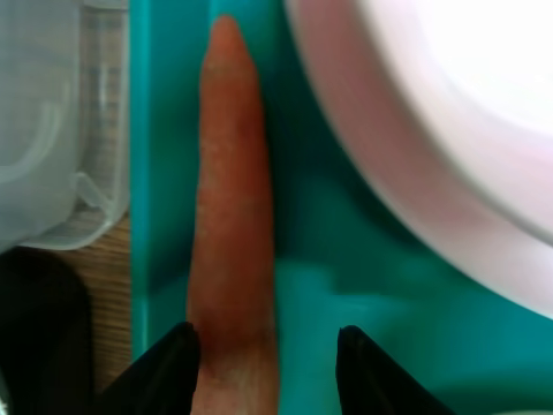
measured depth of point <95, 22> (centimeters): 10.2
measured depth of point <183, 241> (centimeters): 11.0
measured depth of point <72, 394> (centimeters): 12.3
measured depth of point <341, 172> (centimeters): 10.3
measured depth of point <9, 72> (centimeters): 10.9
